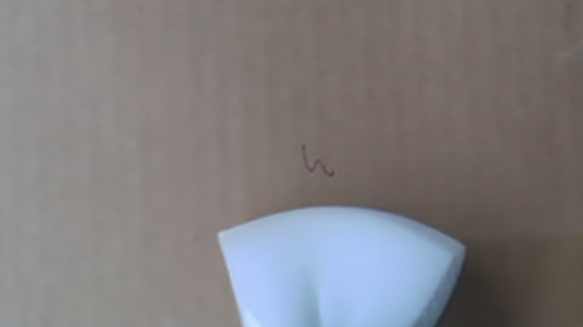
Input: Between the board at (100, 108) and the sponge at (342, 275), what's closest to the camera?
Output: sponge
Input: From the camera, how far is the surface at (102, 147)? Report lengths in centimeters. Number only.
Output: 29.0
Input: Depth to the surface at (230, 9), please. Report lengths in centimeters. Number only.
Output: 28.7
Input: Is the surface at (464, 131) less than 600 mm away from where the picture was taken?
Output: Yes.
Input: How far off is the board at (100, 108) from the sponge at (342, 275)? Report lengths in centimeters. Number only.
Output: 12.2
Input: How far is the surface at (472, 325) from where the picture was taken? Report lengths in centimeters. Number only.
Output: 28.4
